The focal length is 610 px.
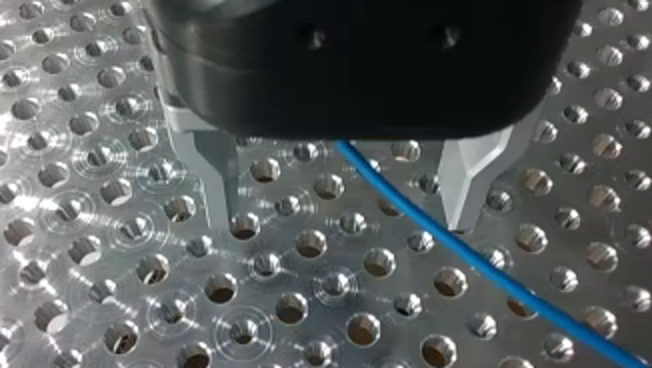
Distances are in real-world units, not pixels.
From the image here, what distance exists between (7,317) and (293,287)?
0.077m

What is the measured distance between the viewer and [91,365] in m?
0.155

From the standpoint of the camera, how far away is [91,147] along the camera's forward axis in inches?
7.40

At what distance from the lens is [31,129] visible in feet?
0.622

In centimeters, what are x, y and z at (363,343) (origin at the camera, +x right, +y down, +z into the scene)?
(1.0, 4.3, 16.4)

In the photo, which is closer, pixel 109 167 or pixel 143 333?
pixel 143 333

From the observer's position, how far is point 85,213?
0.579 feet

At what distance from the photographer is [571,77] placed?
0.700 feet

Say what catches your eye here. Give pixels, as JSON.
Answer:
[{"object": "cable", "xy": [491, 269]}]

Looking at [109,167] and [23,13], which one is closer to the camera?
[109,167]

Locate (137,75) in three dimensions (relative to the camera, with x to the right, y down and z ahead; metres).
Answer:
(-0.064, -0.037, 0.203)

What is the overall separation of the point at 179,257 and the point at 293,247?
0.107 ft

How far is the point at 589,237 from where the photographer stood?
18.2cm

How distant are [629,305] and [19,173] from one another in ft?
0.593

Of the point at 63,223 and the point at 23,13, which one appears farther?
the point at 23,13

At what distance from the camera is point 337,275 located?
0.172 meters

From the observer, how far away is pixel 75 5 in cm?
21.8

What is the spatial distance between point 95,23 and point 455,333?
160 mm
